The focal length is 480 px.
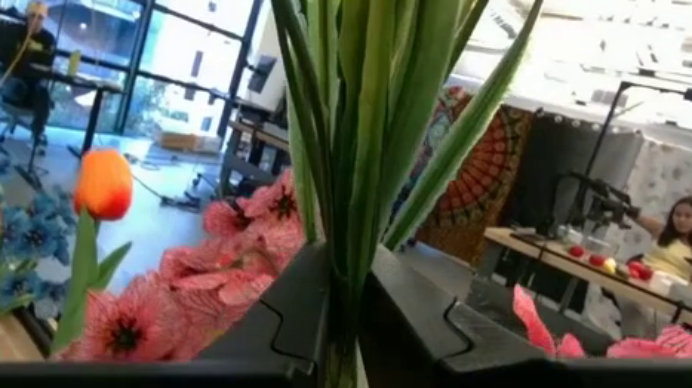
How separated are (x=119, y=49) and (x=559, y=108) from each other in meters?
4.247

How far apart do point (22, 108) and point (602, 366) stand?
4823 mm

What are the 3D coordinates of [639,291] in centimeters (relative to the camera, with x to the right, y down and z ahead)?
(134.2, 44.5, 234.0)

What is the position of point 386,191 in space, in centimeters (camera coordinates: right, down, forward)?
(0.7, 0.0, 9.2)

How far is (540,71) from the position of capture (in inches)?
188.34

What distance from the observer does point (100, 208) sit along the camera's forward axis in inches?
10.97

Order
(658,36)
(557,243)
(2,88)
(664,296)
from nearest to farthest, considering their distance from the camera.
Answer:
(664,296)
(557,243)
(2,88)
(658,36)

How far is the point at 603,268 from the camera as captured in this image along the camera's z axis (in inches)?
99.60

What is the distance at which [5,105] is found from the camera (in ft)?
12.456

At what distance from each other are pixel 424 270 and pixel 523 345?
4.582m

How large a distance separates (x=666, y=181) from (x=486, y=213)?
1.511 meters

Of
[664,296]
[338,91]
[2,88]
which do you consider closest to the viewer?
[338,91]

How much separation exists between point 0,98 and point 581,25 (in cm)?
518.4

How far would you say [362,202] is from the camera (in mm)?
92

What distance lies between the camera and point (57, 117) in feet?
13.946

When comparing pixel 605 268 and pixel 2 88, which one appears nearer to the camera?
pixel 605 268

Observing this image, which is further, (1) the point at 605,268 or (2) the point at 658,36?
(2) the point at 658,36

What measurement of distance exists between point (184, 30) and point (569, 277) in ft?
13.890

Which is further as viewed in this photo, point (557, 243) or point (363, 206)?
point (557, 243)

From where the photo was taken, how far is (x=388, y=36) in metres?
0.081

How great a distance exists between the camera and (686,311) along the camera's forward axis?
2229mm

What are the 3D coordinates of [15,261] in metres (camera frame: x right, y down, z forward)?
(-0.241, 0.050, 0.332)

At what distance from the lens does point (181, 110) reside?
16.587 ft
